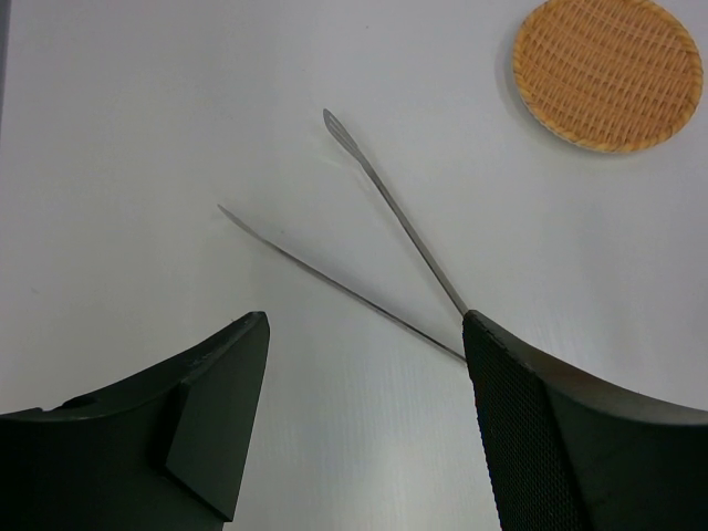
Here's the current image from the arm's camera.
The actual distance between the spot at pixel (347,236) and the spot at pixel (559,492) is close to 32.2 cm.
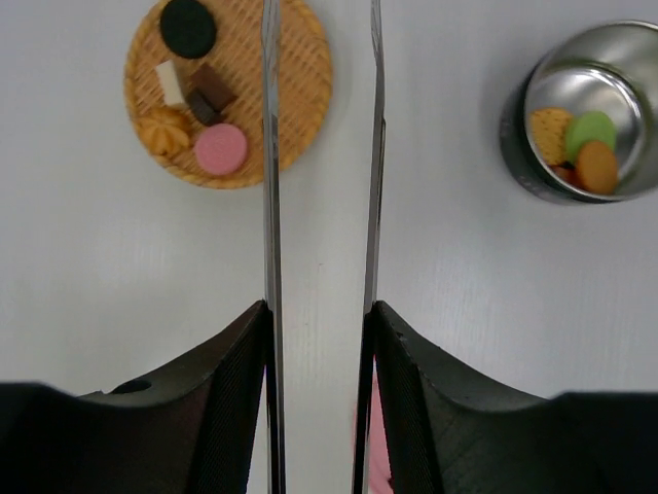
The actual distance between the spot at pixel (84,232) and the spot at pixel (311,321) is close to 22.4 cm.
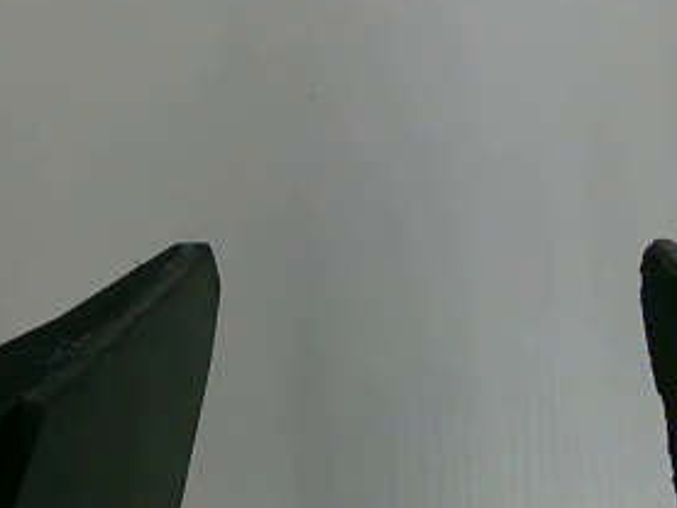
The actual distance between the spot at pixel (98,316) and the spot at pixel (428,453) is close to 27.6 cm.
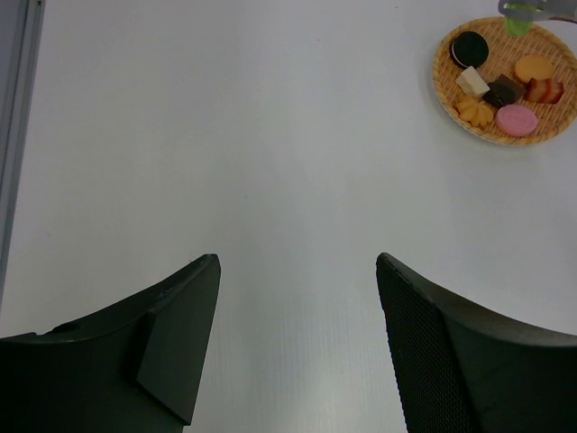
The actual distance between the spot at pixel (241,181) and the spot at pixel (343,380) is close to 23.8 cm.
